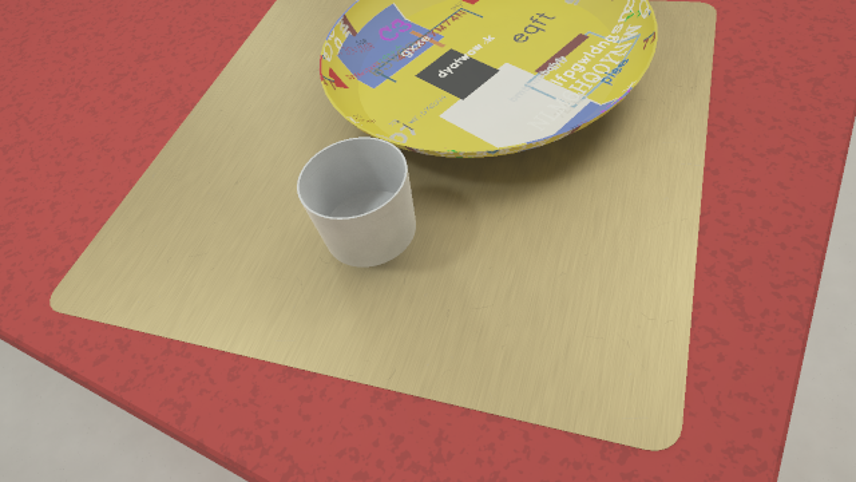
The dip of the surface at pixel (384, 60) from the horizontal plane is 0 deg.
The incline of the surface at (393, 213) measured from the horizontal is 86 deg.
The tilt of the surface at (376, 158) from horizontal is 86 deg.
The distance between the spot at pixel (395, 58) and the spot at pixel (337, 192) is 13 cm.
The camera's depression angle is 50 deg.
